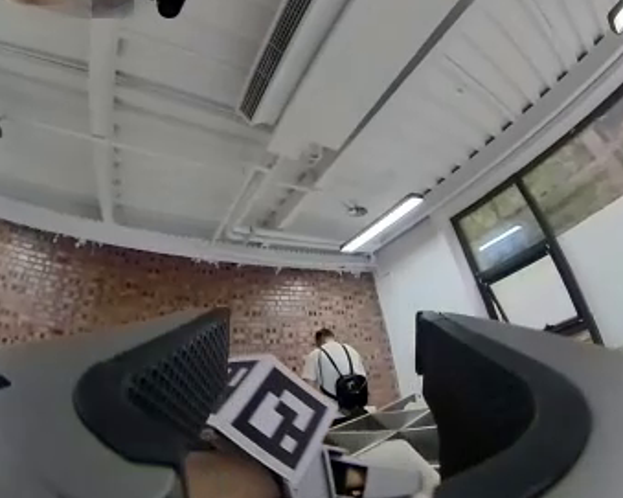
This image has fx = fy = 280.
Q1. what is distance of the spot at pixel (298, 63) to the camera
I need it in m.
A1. 1.23 m.

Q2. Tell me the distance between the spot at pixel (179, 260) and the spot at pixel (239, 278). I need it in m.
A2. 0.72 m.

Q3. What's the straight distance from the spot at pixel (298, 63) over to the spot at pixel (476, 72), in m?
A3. 1.57 m.

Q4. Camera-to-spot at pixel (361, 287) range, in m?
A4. 4.16 m.

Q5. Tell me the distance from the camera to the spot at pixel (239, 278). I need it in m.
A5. 3.32 m.

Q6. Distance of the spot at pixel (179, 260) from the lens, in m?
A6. 3.03 m.

